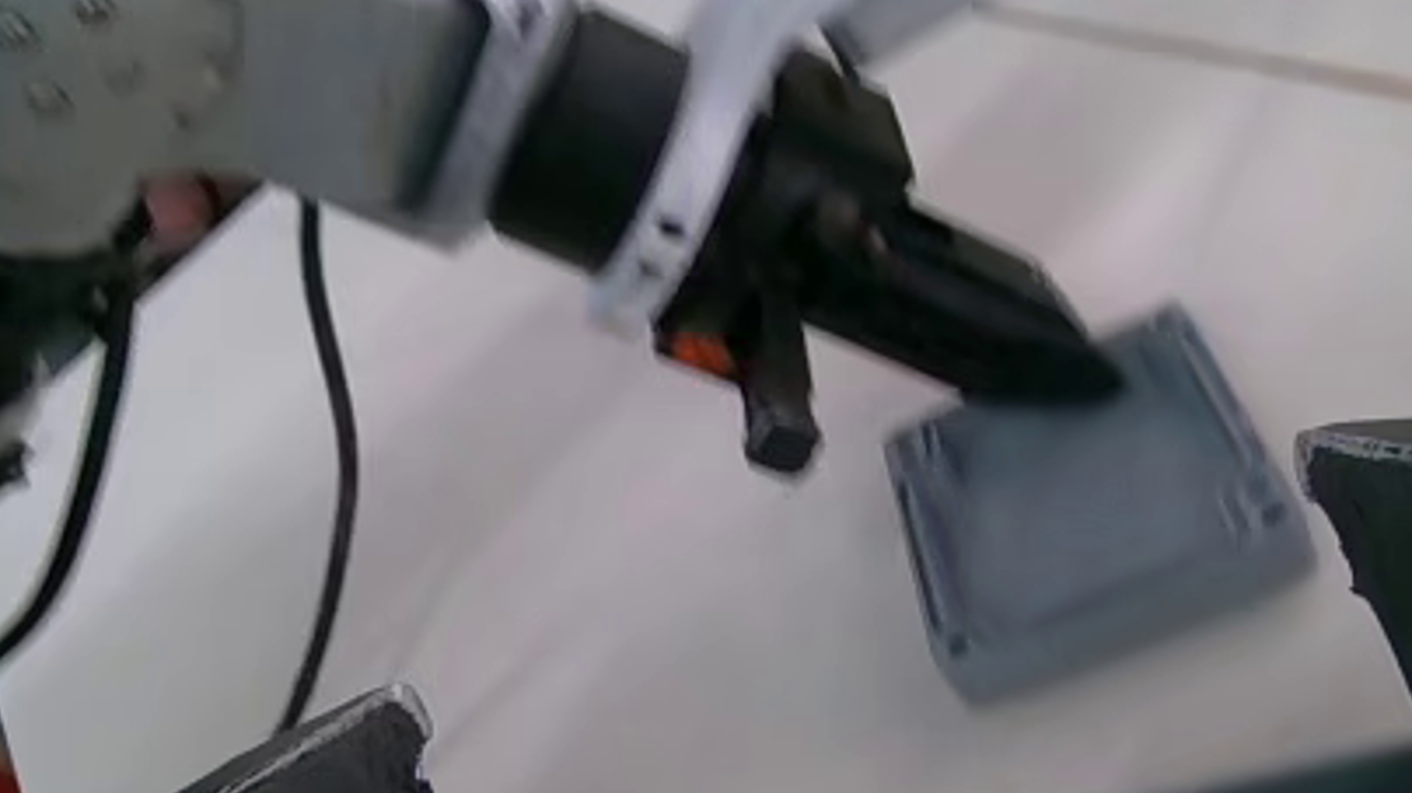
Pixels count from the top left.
Not the length, the width: how wide is the shallow square grey plastic lid at pixel (1078, 536), in inches? 2.8 inches
What depth does the camera see the shallow square grey plastic lid at pixel (1078, 536) at, in inches? 10.6 inches
